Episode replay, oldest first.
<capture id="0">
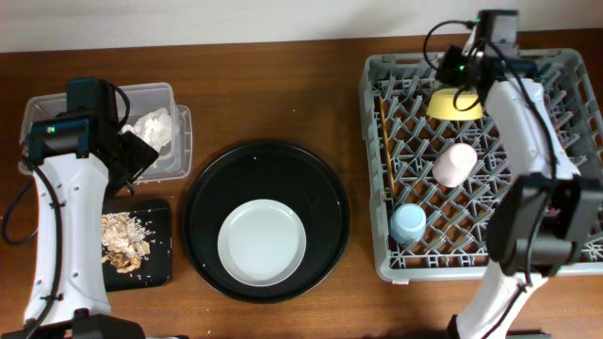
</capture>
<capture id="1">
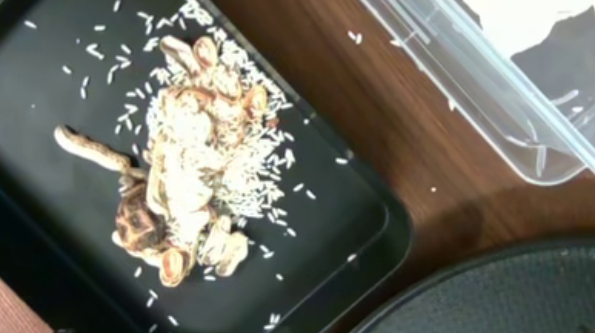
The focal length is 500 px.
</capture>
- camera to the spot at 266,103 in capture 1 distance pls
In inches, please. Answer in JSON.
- {"estimate_in": 11.3}
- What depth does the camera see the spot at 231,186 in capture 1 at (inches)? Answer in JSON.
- {"estimate_in": 11.4}
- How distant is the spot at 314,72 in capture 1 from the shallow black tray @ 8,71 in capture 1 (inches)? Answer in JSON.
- {"estimate_in": 7.1}
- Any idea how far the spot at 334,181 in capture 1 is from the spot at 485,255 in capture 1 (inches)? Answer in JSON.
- {"estimate_in": 3.8}
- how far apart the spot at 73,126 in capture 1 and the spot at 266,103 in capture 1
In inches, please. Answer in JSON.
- {"estimate_in": 4.6}
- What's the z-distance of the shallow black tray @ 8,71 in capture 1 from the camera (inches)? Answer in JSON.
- {"estimate_in": 12.0}
